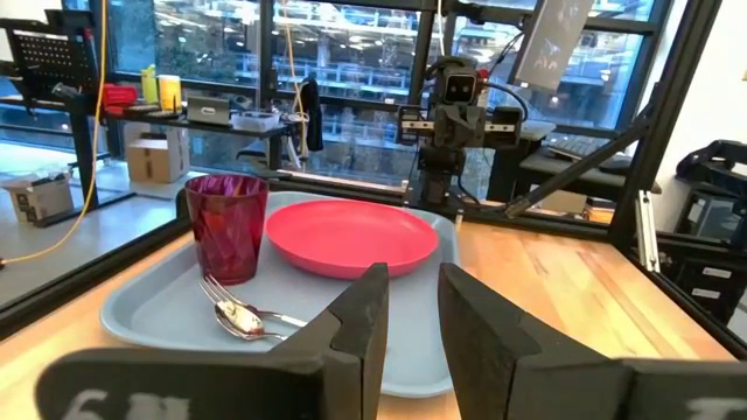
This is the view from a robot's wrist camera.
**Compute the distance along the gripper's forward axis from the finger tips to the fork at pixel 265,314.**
About 23.8 cm.

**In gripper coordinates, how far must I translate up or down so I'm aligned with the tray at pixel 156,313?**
The gripper's vertical error to the tray at pixel 156,313, expressed in its own frame, is 16.8 cm down.

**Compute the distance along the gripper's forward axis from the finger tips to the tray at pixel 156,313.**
About 22.4 cm.

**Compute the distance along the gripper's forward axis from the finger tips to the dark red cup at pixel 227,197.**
About 29.2 cm.

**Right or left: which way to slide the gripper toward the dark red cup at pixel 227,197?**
left

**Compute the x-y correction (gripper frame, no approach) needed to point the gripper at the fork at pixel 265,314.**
Aligning the claw with the fork at pixel 265,314 in the gripper's frame takes 12.7 cm to the left and 17.8 cm down.

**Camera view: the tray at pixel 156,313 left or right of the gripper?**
I'd say left.

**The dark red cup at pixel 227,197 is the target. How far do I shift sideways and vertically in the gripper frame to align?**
You'd move 17.3 cm to the left and 6.7 cm down.

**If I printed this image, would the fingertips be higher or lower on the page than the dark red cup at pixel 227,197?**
In the image, the fingertips appear lower than the dark red cup at pixel 227,197.

